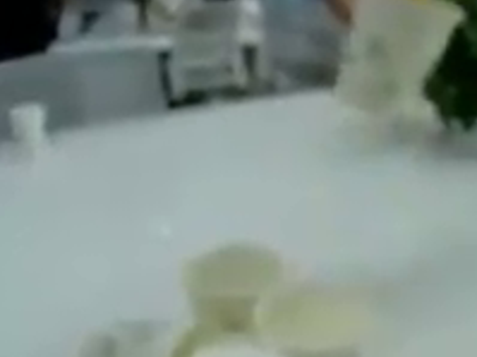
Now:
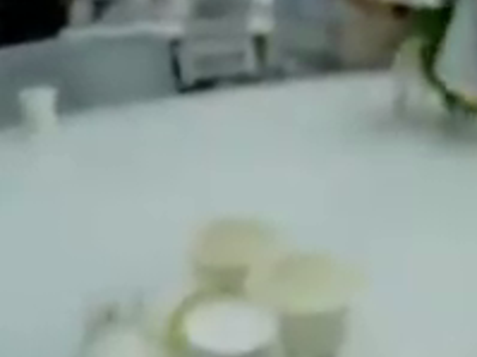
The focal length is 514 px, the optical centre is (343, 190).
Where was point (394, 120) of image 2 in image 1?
[389, 136]
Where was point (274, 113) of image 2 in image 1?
[267, 130]
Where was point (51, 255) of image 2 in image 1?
[44, 283]
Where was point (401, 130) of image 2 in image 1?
[397, 146]
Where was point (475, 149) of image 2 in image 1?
[473, 166]
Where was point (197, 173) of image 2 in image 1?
[191, 194]
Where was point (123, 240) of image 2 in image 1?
[118, 267]
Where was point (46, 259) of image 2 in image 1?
[40, 288]
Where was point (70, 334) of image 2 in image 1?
out of view
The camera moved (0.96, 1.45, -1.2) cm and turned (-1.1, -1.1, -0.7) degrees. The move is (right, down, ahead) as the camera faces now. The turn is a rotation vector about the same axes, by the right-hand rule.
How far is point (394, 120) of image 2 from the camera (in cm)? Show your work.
Match in image 1: (389, 136)
Lens distortion: small
Without the rotation = (389, 136) rotated by (1.1, 1.1, 0.7) degrees = (400, 127)
Shift in y = 127 - 120 = 7 px, too small to triangulate
Depth ≈ 105.1 cm
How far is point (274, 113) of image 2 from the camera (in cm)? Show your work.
Match in image 1: (267, 130)
Lens distortion: small
Without the rotation = (267, 130) rotated by (1.1, 1.1, 0.7) degrees = (278, 119)
Shift in y = 119 - 113 = 6 px, too small to triangulate
Depth ≈ 105.2 cm
